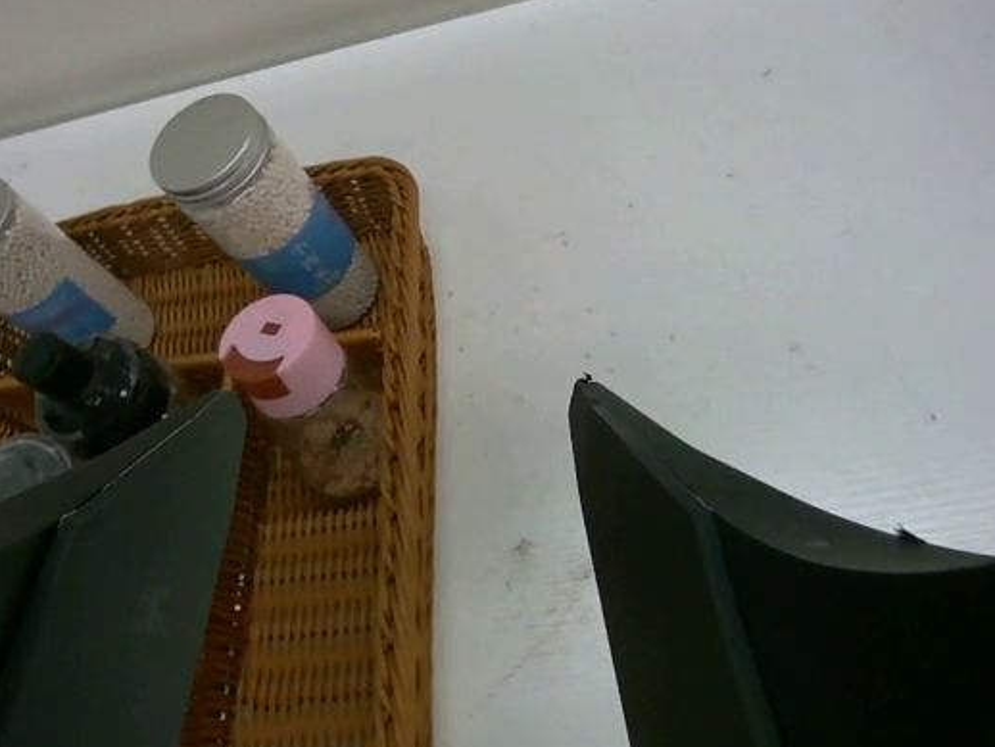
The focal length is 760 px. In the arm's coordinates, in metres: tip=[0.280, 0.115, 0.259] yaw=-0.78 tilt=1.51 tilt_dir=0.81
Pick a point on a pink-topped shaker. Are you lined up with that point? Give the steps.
Pink-topped shaker: at (283, 358)
Spot straight below the gripper: (581, 655)
Gap right in the picture ≈ -0.096 m
Gap up in the picture ≈ 0.101 m
Picture right, in the arm's axes = (cos(yaw), sin(yaw)) = (cos(-0.78), sin(-0.78)) = (0.711, -0.703)
Picture up, in the arm's axes = (-sin(yaw), cos(yaw)) = (0.703, 0.711)
Move = gap right × picture right + gap up × picture up = -0.096 × (0.711, -0.703) + 0.101 × (0.703, 0.711) = (0.003, 0.139) m
Target = tip + move = (0.280, 0.115) + (0.003, 0.139) = (0.283, 0.254) m
Distance to move = √(0.003² + 0.139²) = 0.139 m
Lined up (within 0.02 m)? 0.139 ≥ 0.02, so no
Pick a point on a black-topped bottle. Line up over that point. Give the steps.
Black-topped bottle: at (104, 390)
Spot straight below the gripper: (581, 655)
Gap right in the picture ≈ -0.181 m
Gap up in the picture ≈ 0.098 m
Picture right, in the arm's axes = (cos(yaw), sin(yaw)) = (cos(-0.78), sin(-0.78)) = (0.711, -0.703)
Picture up, in the arm's axes = (-sin(yaw), cos(yaw)) = (0.703, 0.711)
Move = gap right × picture right + gap up × picture up = -0.181 × (0.711, -0.703) + 0.098 × (0.703, 0.711) = (-0.060, 0.197) m
Target = tip + move = (0.280, 0.115) + (-0.060, 0.197) = (0.220, 0.312) m
Distance to move = √((-0.060)² + 0.197²) = 0.206 m
Lined up to begin with (within 0.02 m)? 0.206 ≥ 0.02, so no
